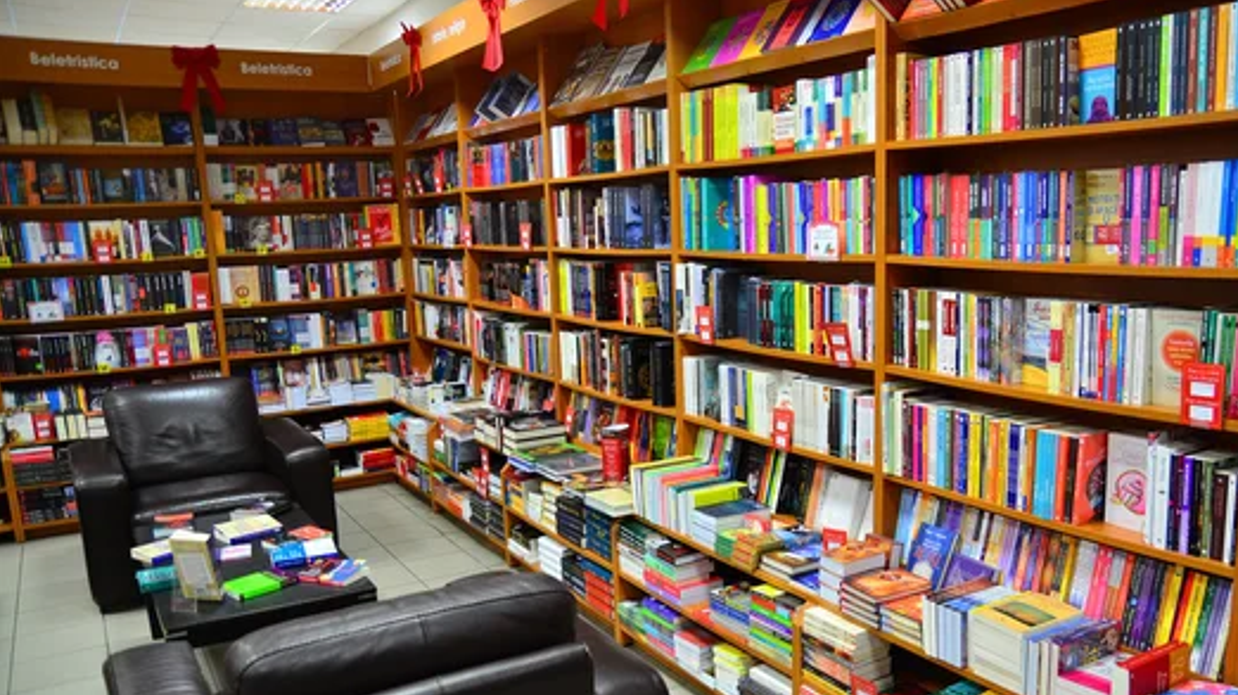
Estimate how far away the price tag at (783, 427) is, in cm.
354.1
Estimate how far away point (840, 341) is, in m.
3.242
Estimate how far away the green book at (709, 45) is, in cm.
379.9
